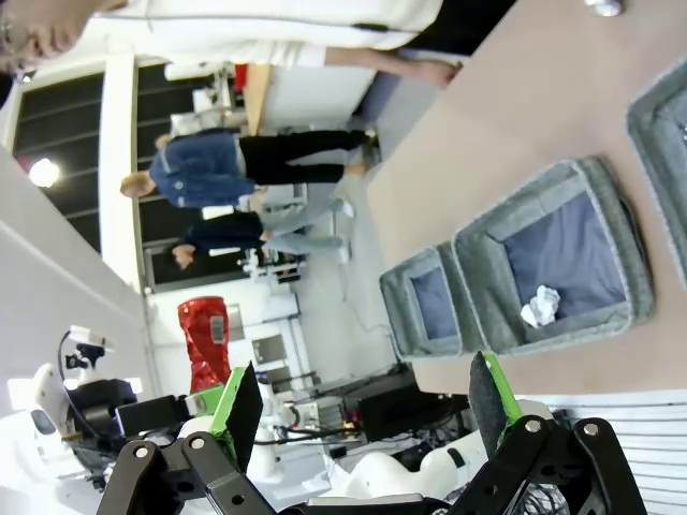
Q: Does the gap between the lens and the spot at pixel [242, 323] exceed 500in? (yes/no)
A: no
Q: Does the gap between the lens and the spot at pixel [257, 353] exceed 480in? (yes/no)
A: no
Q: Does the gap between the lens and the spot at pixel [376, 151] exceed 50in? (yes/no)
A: yes
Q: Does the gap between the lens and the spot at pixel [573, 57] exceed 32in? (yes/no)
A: no
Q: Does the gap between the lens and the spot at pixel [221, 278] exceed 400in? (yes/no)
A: no
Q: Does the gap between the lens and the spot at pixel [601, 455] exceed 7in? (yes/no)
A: no
